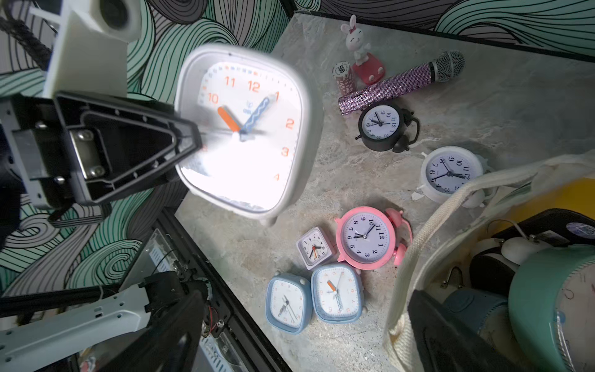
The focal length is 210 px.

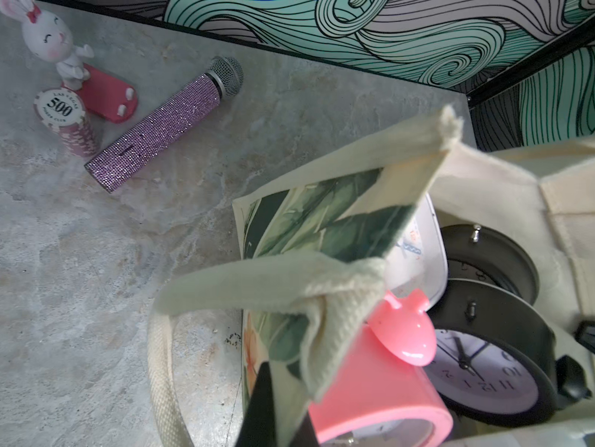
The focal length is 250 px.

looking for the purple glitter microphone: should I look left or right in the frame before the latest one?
right

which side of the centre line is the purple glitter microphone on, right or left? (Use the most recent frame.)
left

